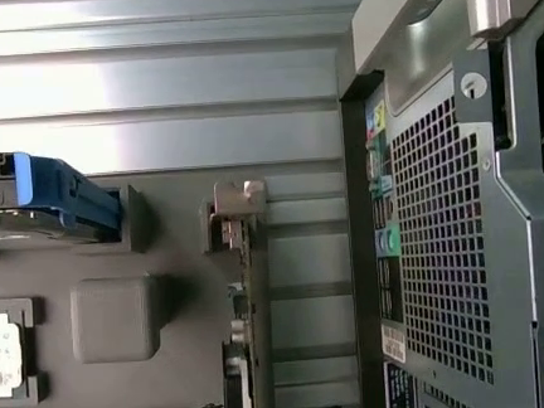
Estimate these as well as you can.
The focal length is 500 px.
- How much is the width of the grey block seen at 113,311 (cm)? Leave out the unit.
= 3.0
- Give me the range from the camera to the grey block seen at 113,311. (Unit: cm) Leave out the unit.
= 17.0
